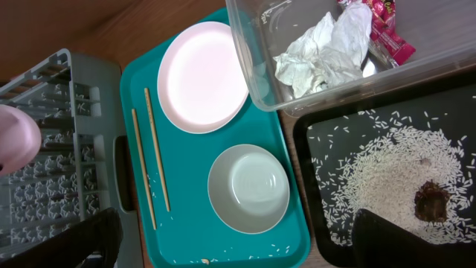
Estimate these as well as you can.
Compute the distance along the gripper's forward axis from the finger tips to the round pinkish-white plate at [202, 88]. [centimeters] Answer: 33.5 cm.
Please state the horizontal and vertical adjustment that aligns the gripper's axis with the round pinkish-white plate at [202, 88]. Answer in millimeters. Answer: 59 mm to the left; 32 mm down.
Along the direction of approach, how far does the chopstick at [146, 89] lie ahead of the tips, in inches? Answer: 15.5 in.
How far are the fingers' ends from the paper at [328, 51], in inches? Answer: 10.1 in.
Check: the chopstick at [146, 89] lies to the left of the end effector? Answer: Yep.
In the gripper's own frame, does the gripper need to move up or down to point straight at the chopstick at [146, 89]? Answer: Down.
